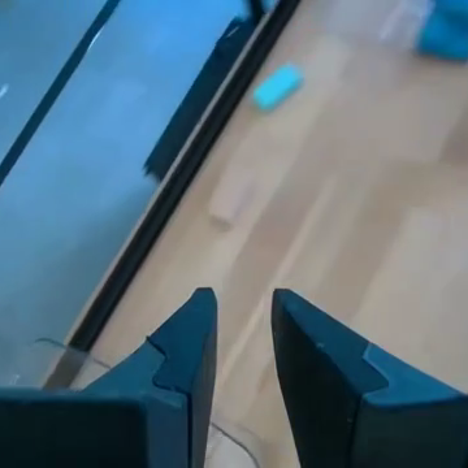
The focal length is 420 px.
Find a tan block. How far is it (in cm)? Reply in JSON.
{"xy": [233, 196], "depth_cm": 46.4}
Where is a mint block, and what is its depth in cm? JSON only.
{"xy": [277, 89], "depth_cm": 50.6}
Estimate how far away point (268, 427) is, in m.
0.412
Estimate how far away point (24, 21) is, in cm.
180.2
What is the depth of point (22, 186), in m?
1.518
